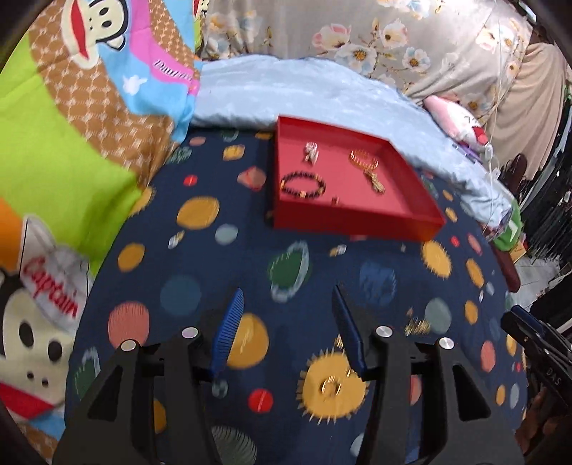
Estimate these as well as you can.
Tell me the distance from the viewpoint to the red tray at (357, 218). 240 millimetres
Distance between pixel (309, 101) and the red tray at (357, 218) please 414 millimetres
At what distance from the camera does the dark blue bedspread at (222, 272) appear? 205 millimetres
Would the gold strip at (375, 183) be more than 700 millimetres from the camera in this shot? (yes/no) No
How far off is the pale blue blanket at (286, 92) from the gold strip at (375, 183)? 361 millimetres
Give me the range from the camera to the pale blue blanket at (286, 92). 504 millimetres
